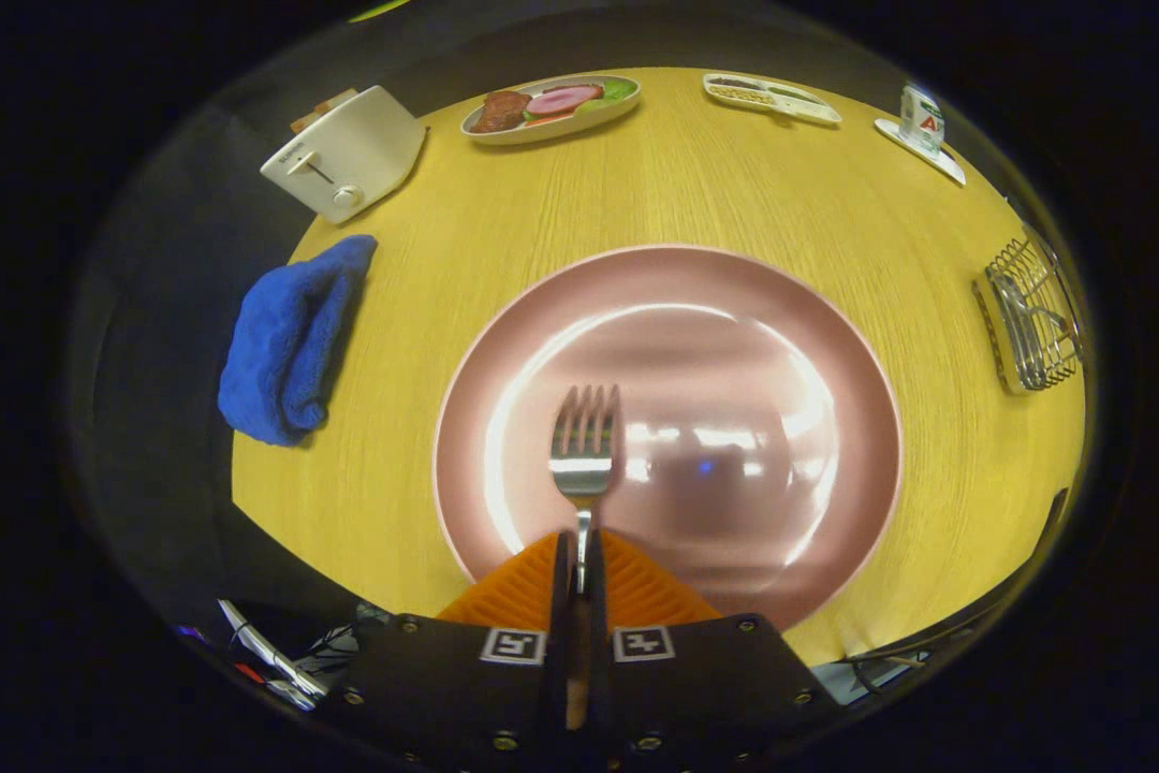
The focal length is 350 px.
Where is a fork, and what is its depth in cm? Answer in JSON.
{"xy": [585, 425], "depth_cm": 14.1}
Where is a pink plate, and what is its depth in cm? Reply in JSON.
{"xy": [751, 495], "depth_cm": 12.4}
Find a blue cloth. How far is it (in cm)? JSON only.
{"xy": [294, 307], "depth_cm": 15.8}
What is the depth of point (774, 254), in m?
0.16
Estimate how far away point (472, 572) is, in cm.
11.9
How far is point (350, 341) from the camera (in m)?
0.21
